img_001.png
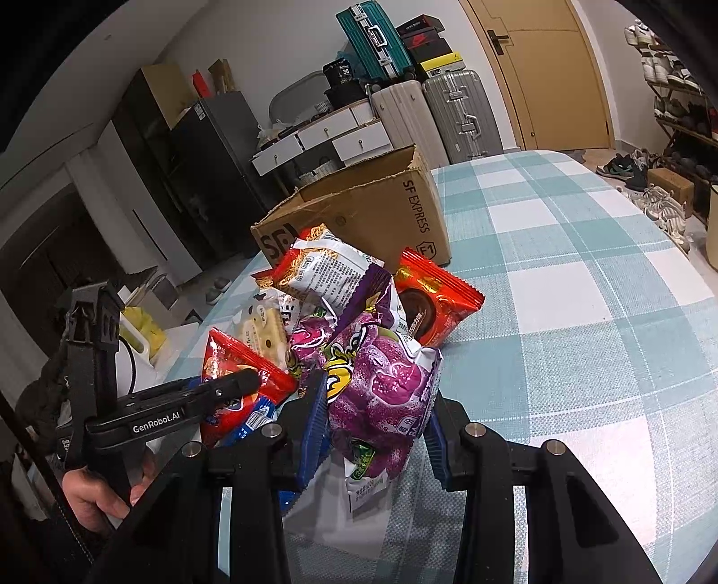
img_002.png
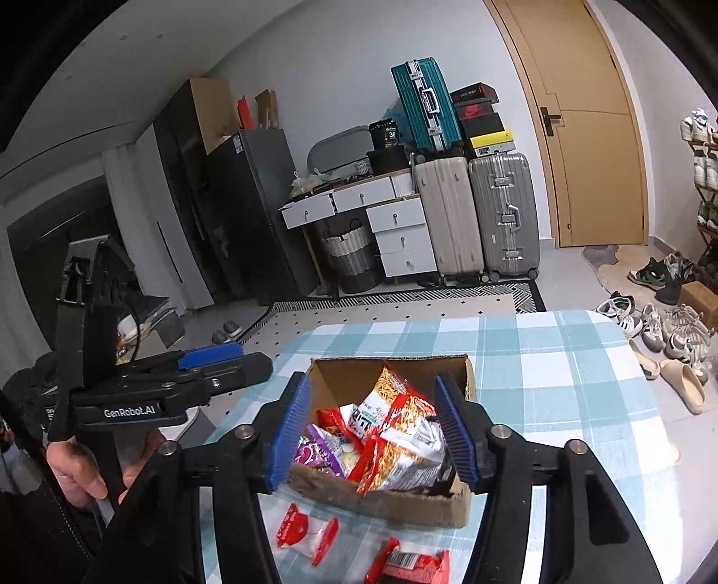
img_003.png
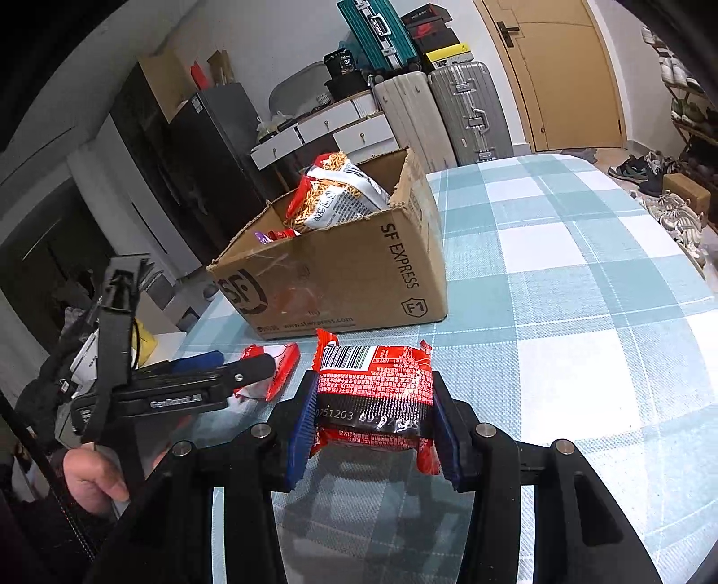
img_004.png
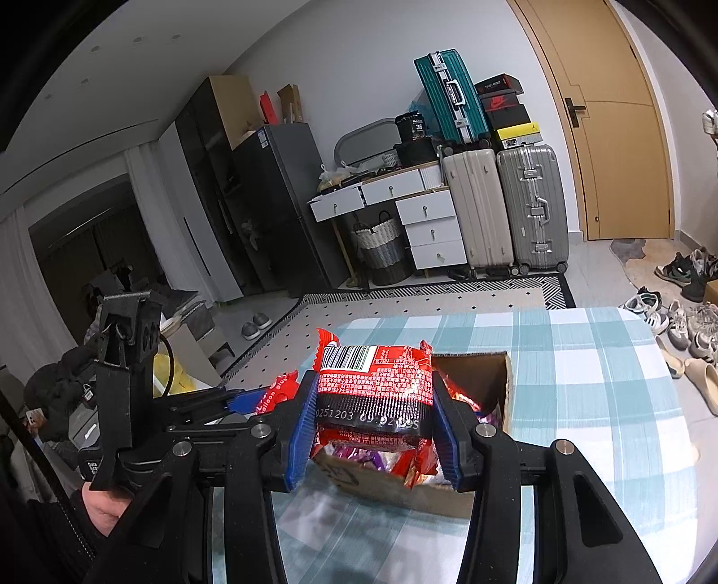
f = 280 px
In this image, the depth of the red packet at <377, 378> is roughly 0.109 m.
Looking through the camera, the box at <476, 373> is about 0.287 m away.
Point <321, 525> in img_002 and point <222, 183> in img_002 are 2.307 m apart.
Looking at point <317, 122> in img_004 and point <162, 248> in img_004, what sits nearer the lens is point <317, 122> in img_004.
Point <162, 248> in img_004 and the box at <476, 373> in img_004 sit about 3.366 m from each other.
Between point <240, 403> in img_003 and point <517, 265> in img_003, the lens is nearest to point <517, 265> in img_003.
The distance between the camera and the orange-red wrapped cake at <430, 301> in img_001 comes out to 0.159 m.
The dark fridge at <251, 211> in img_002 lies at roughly 1.824 m from the camera.
